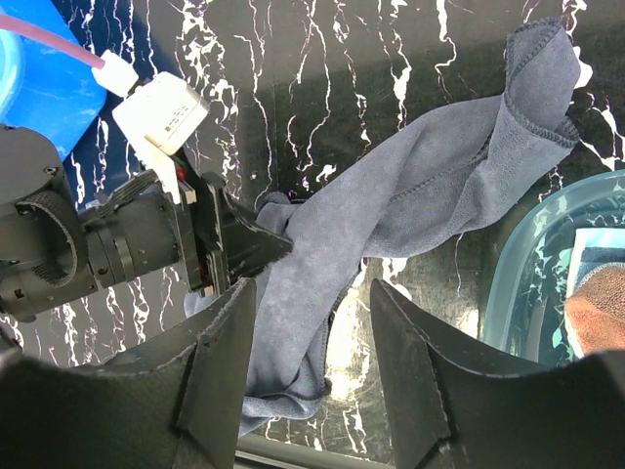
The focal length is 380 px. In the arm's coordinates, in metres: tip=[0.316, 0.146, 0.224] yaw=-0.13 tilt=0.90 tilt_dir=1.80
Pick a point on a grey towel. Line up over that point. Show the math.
Grey towel: pixel (445, 176)
Spot straight below the gripper: (407, 250)
Gap right in the image ≈ 0.030 m
Gap up in the image ≈ 0.062 m
Image right, in the arm's axes = (cos(yaw), sin(yaw)) = (cos(-0.13), sin(-0.13)) = (0.992, -0.130)
Image up, in the arm's axes = (-sin(yaw), cos(yaw)) = (0.130, 0.992)
Move = gap right × image right + gap up × image up = 0.030 × (0.992, -0.130) + 0.062 × (0.130, 0.992) = (0.038, 0.058) m
New position = tip + move = (0.316, 0.146) + (0.038, 0.058) = (0.354, 0.204) m
Distance to move = √(0.038² + 0.058²) = 0.069 m
Lined up already (within 0.02 m)? 0.069 ≥ 0.02, so no
